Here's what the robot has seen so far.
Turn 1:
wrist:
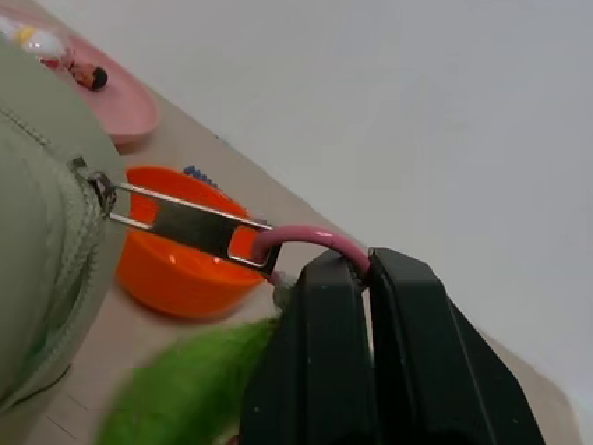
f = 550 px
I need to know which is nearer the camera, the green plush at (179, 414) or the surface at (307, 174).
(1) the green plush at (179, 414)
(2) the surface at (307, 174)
1
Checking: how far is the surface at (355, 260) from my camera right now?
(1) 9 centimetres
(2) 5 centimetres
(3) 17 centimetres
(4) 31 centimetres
1
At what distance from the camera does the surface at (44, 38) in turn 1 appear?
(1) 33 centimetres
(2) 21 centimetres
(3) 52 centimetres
3
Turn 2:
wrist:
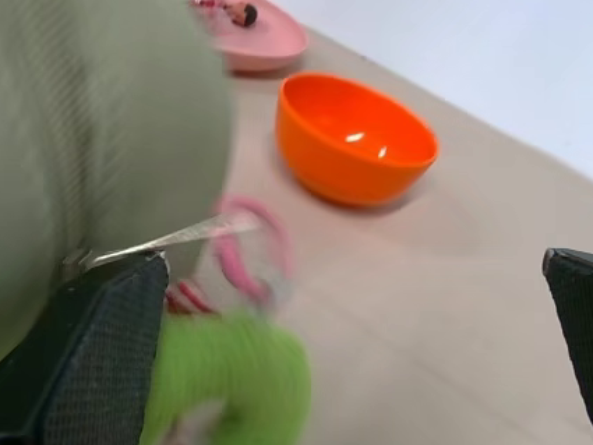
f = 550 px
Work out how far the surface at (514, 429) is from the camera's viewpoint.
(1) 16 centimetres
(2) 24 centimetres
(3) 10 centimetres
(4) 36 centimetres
2
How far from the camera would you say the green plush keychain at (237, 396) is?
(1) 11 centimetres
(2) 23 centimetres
1
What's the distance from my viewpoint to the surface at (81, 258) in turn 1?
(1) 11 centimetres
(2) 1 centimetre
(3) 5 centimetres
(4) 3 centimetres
1
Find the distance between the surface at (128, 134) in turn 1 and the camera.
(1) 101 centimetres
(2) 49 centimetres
2
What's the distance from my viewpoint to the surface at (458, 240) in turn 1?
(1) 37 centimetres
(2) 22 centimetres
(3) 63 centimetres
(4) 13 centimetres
3
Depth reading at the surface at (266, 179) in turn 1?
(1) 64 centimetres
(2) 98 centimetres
1
